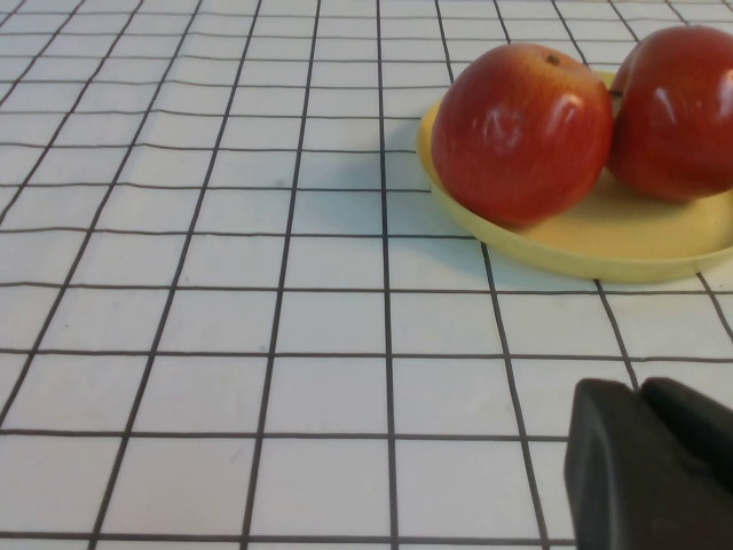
narrower than 4 centimetres, the apple @ column 522, row 126? Reply YES or NO. Answer: NO
Determine the distance from the yellow plate @ column 620, row 237 to the apple @ column 522, row 126. [cm] Answer in a sentence. Answer: That's roughly 8.5 centimetres.
Find which of the apple @ column 522, row 126 and the yellow plate @ column 620, row 237 lies farther from the camera. Answer in a sentence. Answer: The yellow plate is further.
